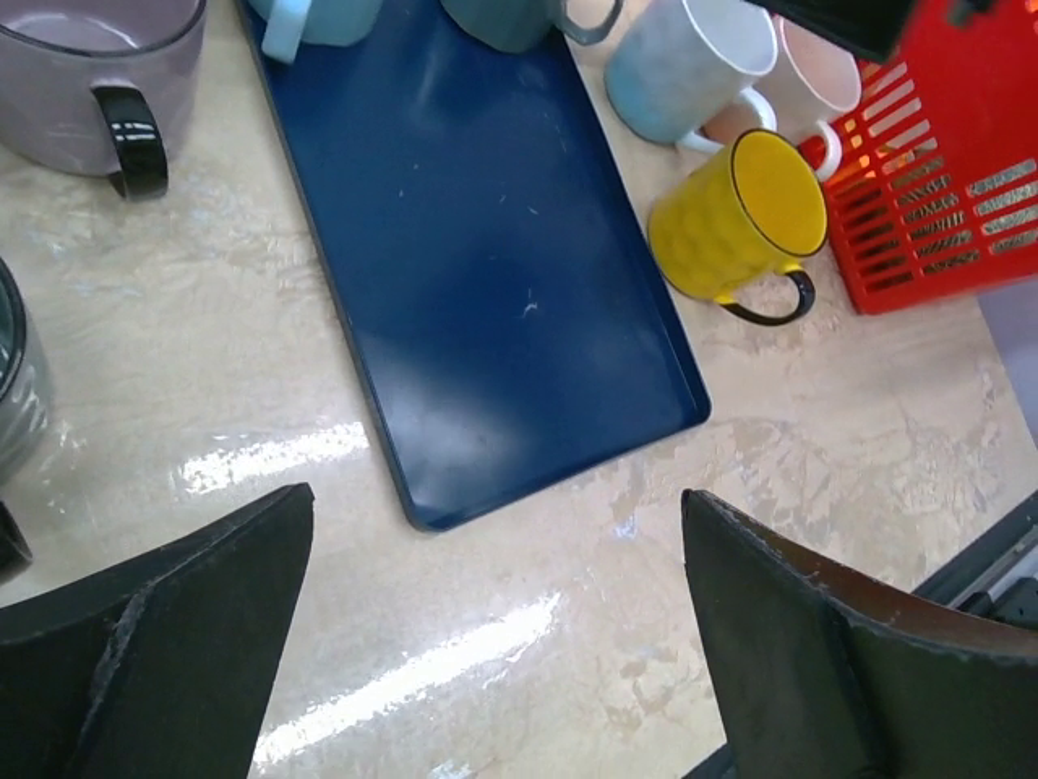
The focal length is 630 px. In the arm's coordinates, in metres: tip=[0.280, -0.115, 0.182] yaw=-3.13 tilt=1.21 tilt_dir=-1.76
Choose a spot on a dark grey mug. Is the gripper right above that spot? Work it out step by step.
Dark grey mug: pixel (510, 25)
Going straight down, the gripper lands at: (336, 549)
Offset right in the image ≈ 0.071 m
Offset up in the image ≈ 0.323 m
Image right, in the arm's axes = (cos(yaw), sin(yaw)) = (cos(-3.13), sin(-3.13)) = (-1.000, -0.012)
Image up, in the arm's axes = (-sin(yaw), cos(yaw)) = (0.012, -1.000)
Move = offset right * image right + offset up * image up = 0.071 * (-1.000, -0.012) + 0.323 * (0.012, -1.000) = (-0.067, -0.324) m
Target = tip + move = (0.280, -0.115) + (-0.067, -0.324) = (0.213, -0.439) m
Distance to move = sqrt((-0.067)^2 + (-0.324)^2) = 0.331 m
Lined up (within 0.02 m)? 0.331 >= 0.02, so no
